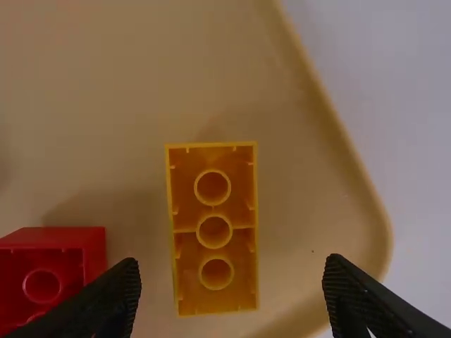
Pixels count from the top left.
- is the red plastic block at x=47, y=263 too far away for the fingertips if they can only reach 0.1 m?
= no
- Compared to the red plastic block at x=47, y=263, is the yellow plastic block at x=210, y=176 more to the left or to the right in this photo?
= right
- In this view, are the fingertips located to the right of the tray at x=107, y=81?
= yes
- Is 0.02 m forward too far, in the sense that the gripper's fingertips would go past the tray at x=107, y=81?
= no
